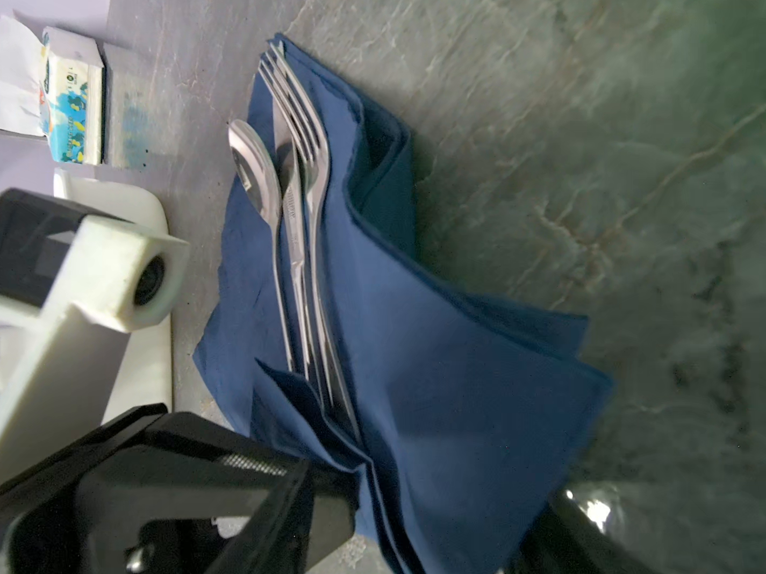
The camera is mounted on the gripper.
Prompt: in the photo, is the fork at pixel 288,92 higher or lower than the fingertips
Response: The fork at pixel 288,92 is higher in the photo.

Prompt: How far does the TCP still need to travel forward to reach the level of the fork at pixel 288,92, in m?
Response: About 0.112 metres, forward only.

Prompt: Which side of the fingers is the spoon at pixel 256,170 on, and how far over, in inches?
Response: I'd say 2.6 inches left.

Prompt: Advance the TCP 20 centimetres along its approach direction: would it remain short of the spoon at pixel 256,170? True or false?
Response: False

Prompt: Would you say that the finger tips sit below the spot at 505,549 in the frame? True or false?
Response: False.

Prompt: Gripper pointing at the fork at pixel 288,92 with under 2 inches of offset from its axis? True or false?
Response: False

